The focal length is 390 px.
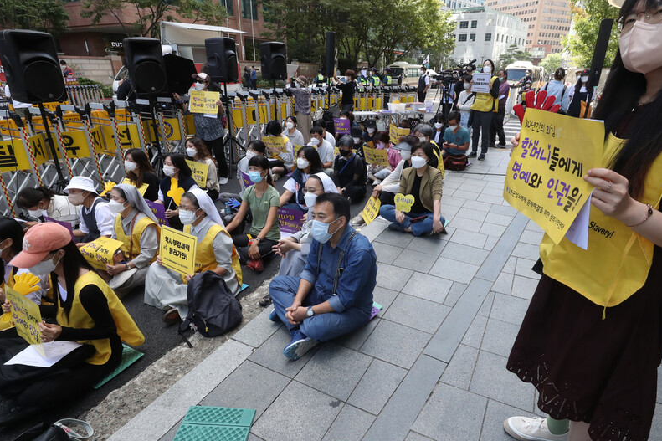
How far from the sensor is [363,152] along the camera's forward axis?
8132mm

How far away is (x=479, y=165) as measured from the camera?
9195 millimetres

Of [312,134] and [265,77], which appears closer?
[312,134]

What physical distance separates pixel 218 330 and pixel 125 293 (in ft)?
5.14

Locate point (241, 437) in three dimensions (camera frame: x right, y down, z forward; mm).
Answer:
(-560, 1366, 2487)

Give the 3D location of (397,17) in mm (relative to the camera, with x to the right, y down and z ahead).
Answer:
(4415, -13214, 25755)

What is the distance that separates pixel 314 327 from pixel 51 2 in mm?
27773

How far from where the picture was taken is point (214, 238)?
4214mm

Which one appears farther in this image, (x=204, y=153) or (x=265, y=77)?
(x=265, y=77)

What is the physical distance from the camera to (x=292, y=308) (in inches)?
129

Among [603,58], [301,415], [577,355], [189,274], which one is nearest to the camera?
[577,355]

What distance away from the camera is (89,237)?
4.97 metres

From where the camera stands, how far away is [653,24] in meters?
1.19

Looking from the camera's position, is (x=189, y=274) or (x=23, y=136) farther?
(x=23, y=136)

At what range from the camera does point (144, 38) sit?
722cm

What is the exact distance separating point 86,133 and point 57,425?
624 centimetres

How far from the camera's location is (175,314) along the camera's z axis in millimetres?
4056

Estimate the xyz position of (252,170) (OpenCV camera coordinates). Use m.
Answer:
(-1.01, -0.65, 5.21)

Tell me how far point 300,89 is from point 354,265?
25.5 ft

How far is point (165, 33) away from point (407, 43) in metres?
19.5

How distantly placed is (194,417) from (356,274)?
1.50m

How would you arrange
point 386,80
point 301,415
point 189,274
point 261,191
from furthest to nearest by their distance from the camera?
1. point 386,80
2. point 261,191
3. point 189,274
4. point 301,415

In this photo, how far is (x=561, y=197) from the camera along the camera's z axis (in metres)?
1.32
